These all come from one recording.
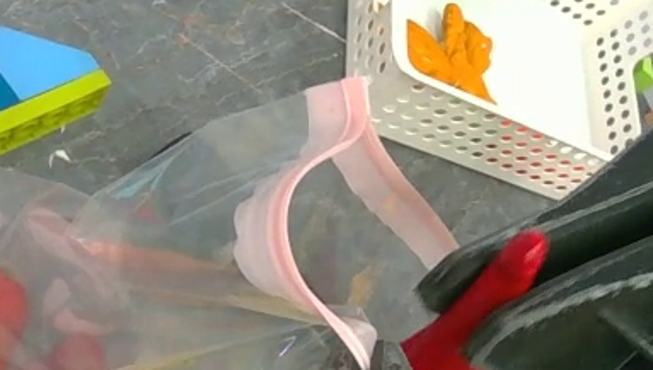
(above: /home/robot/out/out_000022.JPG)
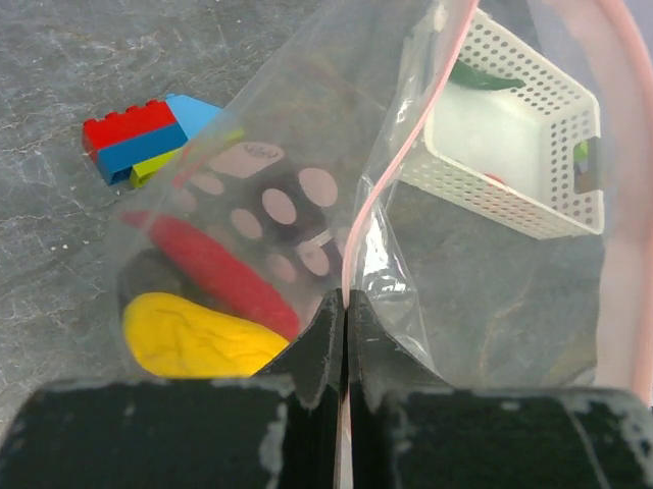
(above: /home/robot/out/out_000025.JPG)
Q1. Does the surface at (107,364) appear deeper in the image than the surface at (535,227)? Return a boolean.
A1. false

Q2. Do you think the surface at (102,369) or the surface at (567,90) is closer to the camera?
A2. the surface at (102,369)

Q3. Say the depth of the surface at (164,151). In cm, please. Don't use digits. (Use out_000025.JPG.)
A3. thirty-four centimetres

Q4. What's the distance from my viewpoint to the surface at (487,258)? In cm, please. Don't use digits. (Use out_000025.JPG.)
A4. fifty-four centimetres

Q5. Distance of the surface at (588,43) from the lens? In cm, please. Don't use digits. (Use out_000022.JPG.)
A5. seventy centimetres

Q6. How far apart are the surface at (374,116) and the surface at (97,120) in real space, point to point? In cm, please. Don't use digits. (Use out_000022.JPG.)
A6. eighteen centimetres

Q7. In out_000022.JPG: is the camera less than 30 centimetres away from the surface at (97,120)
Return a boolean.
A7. false

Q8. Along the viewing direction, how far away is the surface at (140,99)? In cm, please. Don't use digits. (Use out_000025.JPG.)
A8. thirty-eight centimetres

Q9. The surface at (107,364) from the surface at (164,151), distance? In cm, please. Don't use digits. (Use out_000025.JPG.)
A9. sixteen centimetres

